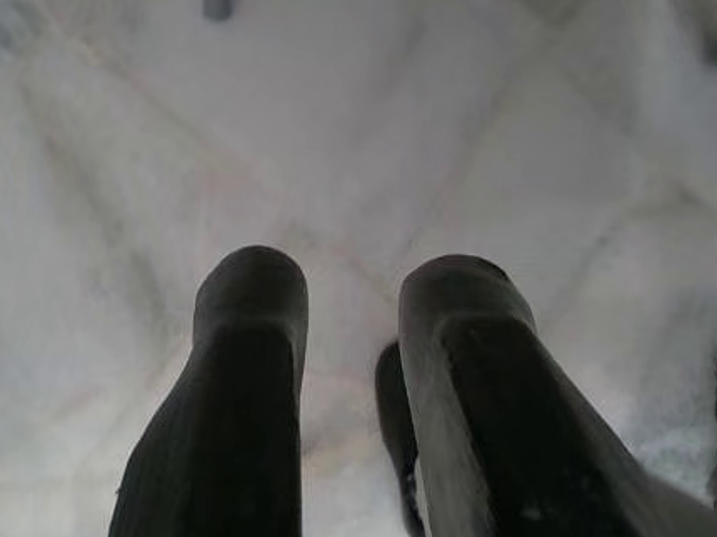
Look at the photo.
How far back from the lens is the spot at (24, 247)?
(a) 126 centimetres (b) 15 centimetres (c) 62 centimetres (d) 30 centimetres

c

Give me the range from the camera to the spot at (104, 90).
(a) 61 centimetres (b) 115 centimetres

a

Is the spot at (102, 194) more than 43 centimetres from where the picture was taken?
(a) Yes (b) No

a

What's the z-distance of the spot at (19, 434) from the camera?
(a) 43 centimetres (b) 62 centimetres

b

